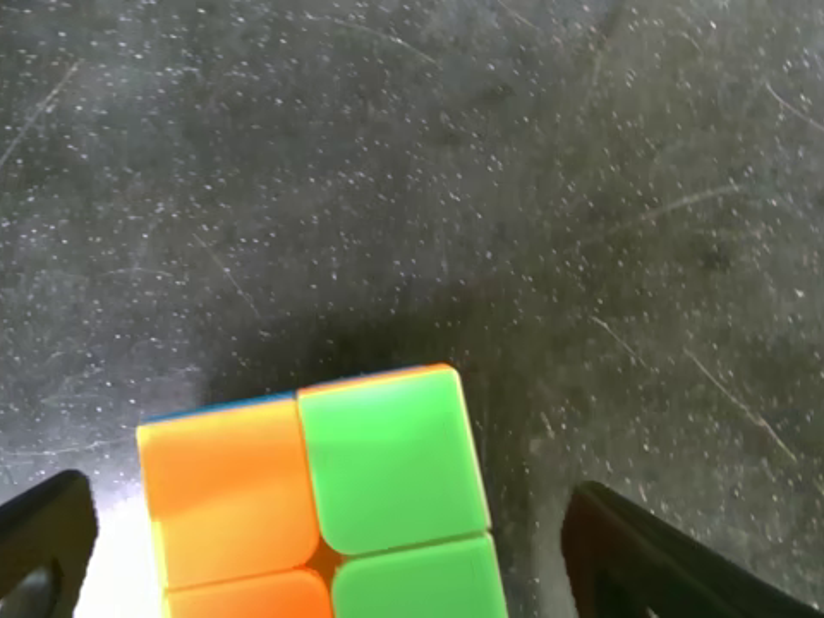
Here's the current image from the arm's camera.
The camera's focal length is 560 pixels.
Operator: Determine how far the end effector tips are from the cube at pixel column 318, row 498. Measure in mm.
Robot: About 17 mm.
